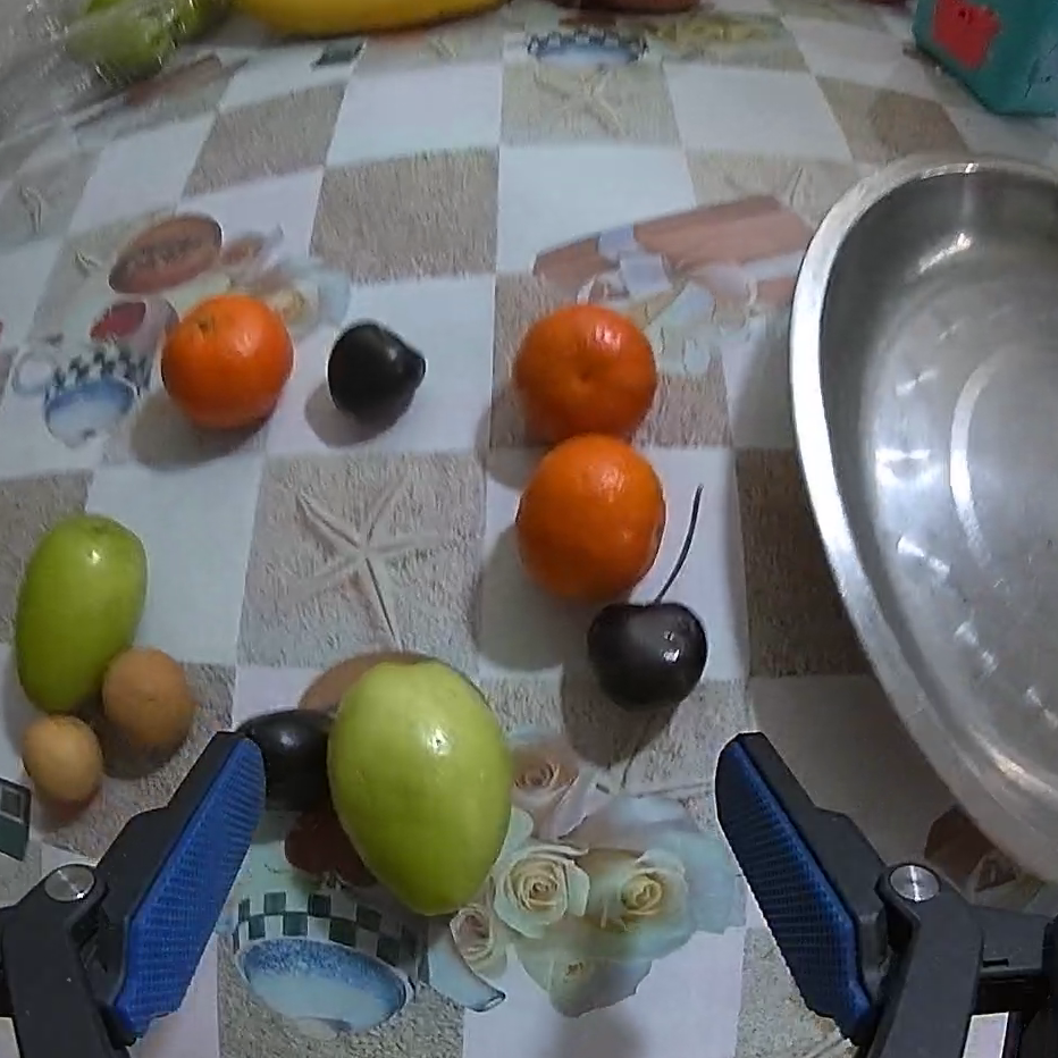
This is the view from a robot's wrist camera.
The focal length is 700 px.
To fit around the green fruit @ (x=421, y=769), the fingers should spread 4 cm.
Of the green fruit @ (x=421, y=769) and the small brown round fruit @ (x=150, y=702), the lower depth value goes to the green fruit.
Measured point to point, the green fruit @ (x=421, y=769) and the small brown round fruit @ (x=150, y=702) are 8 cm apart.
